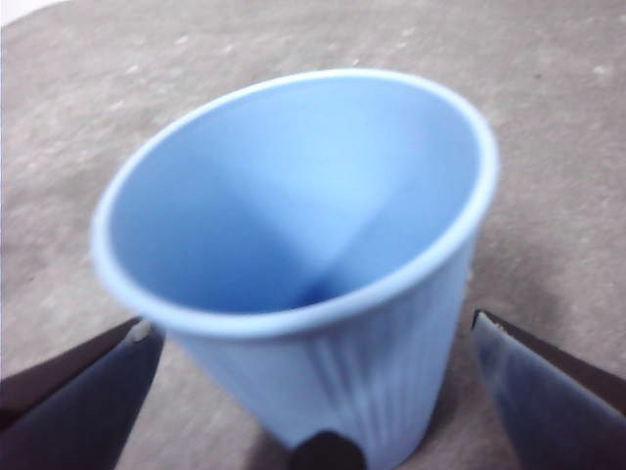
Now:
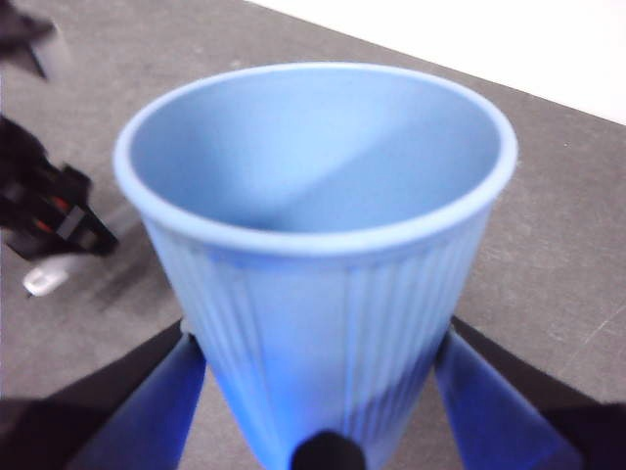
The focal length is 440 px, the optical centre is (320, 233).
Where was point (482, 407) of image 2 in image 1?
on the gripper
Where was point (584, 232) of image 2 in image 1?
out of view
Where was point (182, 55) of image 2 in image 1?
[115, 51]
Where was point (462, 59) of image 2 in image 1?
out of view
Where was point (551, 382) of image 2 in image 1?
on the gripper
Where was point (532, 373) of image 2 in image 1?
on the gripper
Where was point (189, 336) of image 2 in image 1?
on the gripper
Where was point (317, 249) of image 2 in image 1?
moved
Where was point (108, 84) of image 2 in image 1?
[18, 105]
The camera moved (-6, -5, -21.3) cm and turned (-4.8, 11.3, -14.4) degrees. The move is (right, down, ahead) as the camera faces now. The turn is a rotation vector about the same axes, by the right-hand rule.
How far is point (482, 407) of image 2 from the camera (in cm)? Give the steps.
In image 1: it moves with the camera, so can't triangulate
Depth: about 9.6 cm
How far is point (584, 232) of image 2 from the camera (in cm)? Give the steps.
In image 1: out of view, so can't triangulate
Depth: about 50.7 cm
